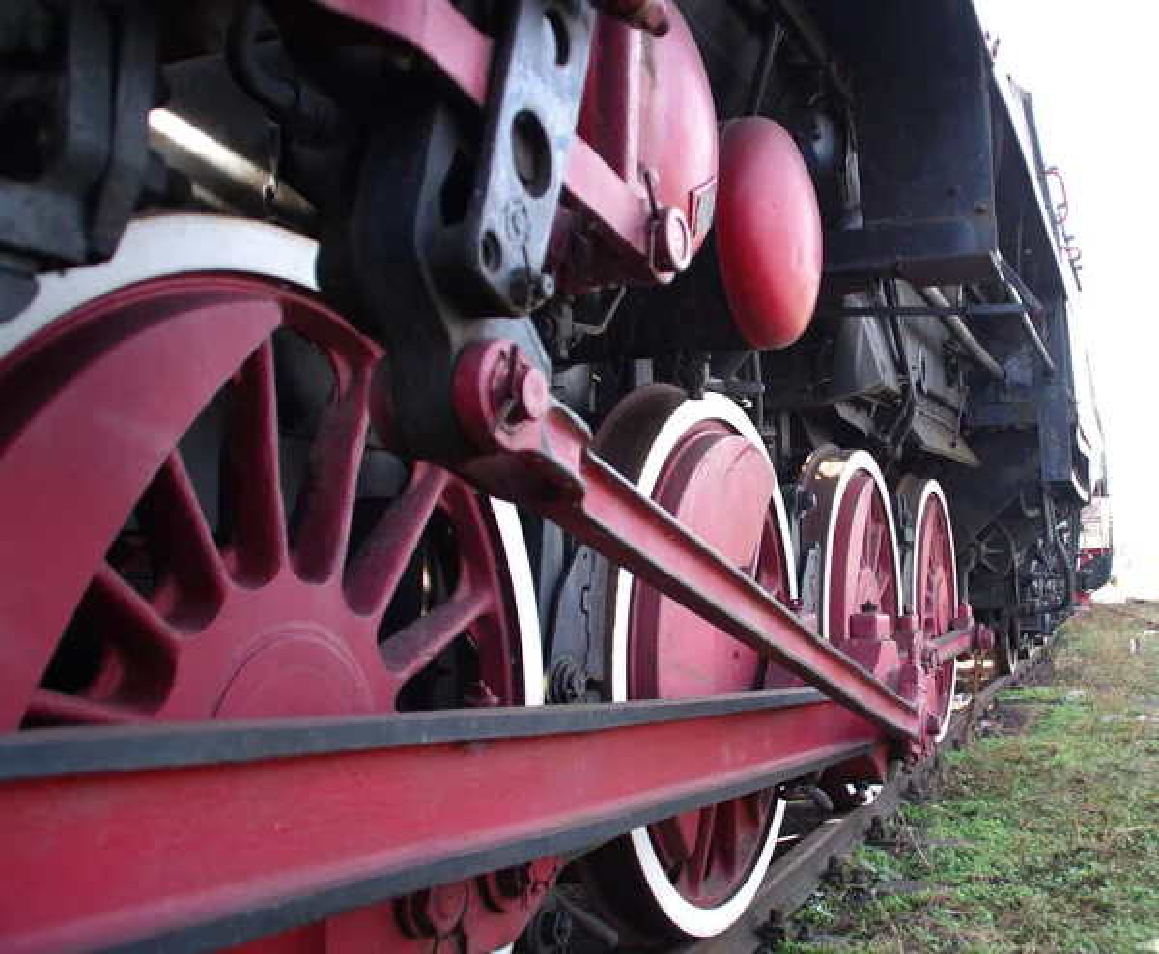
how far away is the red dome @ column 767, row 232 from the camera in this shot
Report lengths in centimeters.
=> The red dome @ column 767, row 232 sits about 429.7 cm away.
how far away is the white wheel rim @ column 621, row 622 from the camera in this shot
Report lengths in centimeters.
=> The white wheel rim @ column 621, row 622 sits about 437.3 cm away.
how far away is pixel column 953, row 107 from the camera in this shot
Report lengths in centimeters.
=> Pixel column 953, row 107 sits about 528.1 cm away.
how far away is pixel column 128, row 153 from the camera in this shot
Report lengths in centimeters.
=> Pixel column 128, row 153 sits about 269.4 cm away.
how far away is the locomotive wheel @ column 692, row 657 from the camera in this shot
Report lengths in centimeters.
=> The locomotive wheel @ column 692, row 657 sits about 466.4 cm away.
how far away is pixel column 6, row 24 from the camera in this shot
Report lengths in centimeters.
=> Pixel column 6, row 24 sits about 262.6 cm away.
